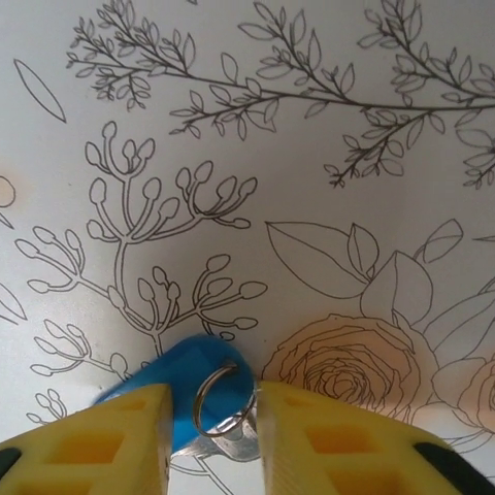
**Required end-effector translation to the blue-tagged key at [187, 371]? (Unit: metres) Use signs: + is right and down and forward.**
[-0.007, -0.006, +0.003]

